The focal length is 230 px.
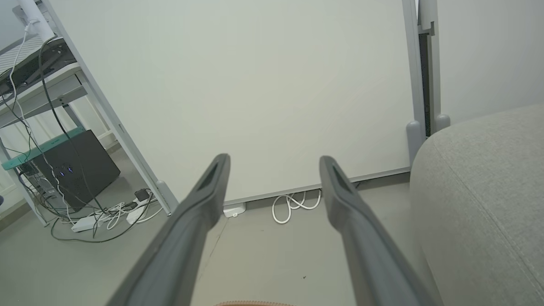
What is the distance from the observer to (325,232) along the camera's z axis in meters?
0.732

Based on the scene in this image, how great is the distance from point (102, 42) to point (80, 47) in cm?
9.3

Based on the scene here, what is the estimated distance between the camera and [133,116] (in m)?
0.808

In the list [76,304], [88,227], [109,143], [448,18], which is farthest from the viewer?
[109,143]

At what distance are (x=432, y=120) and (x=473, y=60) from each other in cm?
18.3

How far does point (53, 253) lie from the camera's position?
122.1 centimetres

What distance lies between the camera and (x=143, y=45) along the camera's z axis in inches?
26.55

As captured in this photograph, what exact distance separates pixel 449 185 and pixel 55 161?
2.190 meters

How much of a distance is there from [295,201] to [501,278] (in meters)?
0.701

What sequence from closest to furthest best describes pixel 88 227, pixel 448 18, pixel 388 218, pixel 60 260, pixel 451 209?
pixel 451 209
pixel 448 18
pixel 388 218
pixel 60 260
pixel 88 227

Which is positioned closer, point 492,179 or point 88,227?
point 492,179

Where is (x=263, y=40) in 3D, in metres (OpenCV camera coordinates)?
(-0.024, -0.312, 0.619)

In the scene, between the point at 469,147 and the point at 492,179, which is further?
the point at 469,147

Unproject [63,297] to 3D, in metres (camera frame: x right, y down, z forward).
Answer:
(-0.853, 0.590, 0.885)

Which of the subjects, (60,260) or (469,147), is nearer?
(469,147)

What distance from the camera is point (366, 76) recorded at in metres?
0.625

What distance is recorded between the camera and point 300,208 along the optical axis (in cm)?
86.9

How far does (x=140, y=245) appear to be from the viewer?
101.8 cm

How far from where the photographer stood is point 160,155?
0.877 m

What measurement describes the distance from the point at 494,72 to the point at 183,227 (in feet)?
2.724

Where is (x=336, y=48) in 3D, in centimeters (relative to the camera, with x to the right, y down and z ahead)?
(17.3, -28.3, 60.2)

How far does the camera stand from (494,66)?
0.557m

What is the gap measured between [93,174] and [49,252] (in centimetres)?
75.8
